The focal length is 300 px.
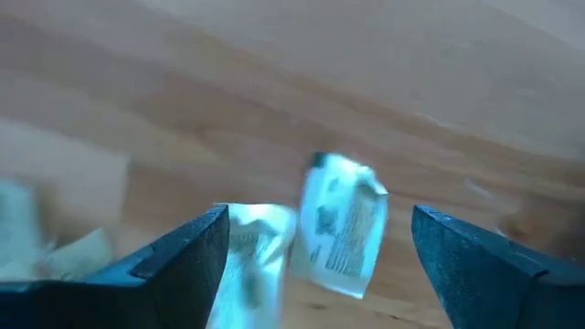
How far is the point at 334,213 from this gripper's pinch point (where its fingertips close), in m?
0.010

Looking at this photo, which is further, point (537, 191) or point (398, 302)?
point (398, 302)

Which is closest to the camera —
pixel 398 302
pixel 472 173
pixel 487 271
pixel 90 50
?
pixel 487 271

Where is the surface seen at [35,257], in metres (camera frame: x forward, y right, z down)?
(0.125, -0.112, 0.039)

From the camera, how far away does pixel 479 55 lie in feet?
0.315

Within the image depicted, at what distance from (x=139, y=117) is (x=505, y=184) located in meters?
0.142

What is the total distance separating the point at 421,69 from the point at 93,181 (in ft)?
0.420

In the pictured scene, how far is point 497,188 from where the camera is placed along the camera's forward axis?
11.9 centimetres

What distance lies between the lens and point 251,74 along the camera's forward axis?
0.321 ft

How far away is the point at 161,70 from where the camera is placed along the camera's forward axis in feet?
0.318

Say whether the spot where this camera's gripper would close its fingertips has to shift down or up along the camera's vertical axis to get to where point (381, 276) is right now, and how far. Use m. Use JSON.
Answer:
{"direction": "down", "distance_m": 0.034}

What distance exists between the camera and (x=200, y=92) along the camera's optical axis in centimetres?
10.0

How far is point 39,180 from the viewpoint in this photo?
0.377 ft

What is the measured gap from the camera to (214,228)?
90 millimetres

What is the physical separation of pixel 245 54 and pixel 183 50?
2.0cm

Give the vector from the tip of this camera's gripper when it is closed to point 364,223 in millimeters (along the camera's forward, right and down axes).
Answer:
(12, 17, 5)

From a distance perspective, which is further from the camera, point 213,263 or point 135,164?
point 135,164

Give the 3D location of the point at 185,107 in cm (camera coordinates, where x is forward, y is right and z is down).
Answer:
(10.3, -3.9, -2.0)

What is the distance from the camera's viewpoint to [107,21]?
0.090 m

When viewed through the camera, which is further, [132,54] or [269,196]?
[269,196]

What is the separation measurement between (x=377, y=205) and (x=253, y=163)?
5.2 centimetres

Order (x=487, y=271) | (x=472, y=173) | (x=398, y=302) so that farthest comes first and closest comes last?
1. (x=398, y=302)
2. (x=472, y=173)
3. (x=487, y=271)

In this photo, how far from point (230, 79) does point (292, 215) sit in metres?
0.057

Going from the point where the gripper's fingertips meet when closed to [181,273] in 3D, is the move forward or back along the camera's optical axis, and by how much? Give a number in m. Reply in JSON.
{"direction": "back", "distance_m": 0.039}

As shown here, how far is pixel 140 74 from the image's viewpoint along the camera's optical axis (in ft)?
0.320

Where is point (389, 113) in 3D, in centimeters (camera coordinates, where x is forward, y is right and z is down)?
(10.4, 3.2, -1.8)

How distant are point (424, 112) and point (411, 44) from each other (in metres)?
0.024
